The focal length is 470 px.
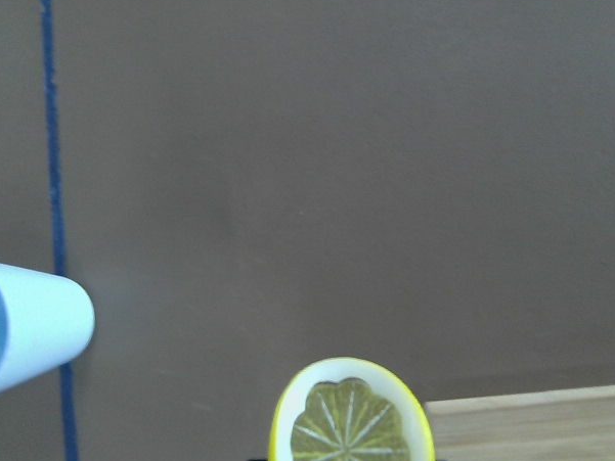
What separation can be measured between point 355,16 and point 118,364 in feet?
0.909

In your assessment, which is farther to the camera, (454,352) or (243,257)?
(243,257)

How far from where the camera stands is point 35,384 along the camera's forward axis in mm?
323

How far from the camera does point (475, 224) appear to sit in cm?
28.0

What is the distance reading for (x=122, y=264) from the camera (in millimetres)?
321

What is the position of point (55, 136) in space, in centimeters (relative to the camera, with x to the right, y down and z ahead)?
(-18.2, -6.8, 34.1)

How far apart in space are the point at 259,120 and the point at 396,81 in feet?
0.301

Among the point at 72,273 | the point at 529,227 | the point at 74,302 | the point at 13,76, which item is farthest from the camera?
the point at 13,76

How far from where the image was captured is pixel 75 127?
339mm

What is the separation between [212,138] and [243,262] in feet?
0.283

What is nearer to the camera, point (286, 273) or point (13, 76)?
point (286, 273)

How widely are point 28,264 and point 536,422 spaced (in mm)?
338

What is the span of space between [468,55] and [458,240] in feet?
0.377

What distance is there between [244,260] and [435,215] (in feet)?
0.403

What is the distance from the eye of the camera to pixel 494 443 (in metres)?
0.250

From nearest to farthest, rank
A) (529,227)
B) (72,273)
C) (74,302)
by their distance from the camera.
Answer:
(529,227), (74,302), (72,273)

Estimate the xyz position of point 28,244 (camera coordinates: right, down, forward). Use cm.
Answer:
(-19.9, 1.0, 33.6)

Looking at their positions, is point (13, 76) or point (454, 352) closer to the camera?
point (454, 352)

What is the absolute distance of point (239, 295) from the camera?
30.3 cm

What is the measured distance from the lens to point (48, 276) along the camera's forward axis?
296 millimetres

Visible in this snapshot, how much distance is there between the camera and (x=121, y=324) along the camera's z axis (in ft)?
1.039

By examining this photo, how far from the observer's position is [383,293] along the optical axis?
28.6 cm

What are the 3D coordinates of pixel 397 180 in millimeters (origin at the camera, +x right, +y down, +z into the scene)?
(56, -31, 292)
